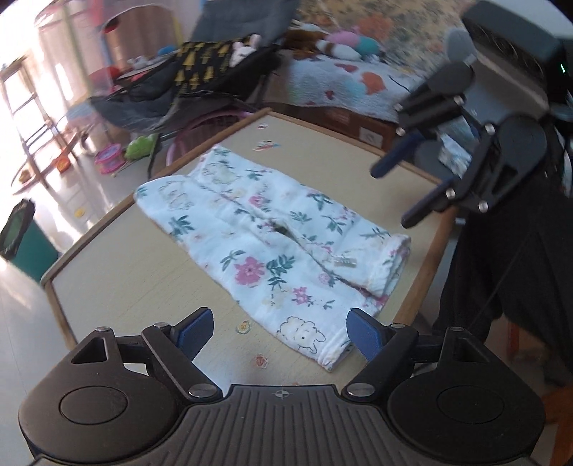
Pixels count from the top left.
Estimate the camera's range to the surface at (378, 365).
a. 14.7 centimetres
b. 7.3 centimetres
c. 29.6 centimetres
b. 7.3 centimetres
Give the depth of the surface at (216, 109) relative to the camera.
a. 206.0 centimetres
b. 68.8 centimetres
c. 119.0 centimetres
b. 68.8 centimetres
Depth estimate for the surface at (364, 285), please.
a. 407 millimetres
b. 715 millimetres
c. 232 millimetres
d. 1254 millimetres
c. 232 millimetres
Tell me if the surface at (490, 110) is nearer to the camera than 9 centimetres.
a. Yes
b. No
b. No
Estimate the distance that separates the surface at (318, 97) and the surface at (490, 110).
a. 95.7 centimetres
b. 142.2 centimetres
a. 95.7 centimetres
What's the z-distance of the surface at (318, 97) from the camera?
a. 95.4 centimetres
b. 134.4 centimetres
a. 95.4 centimetres
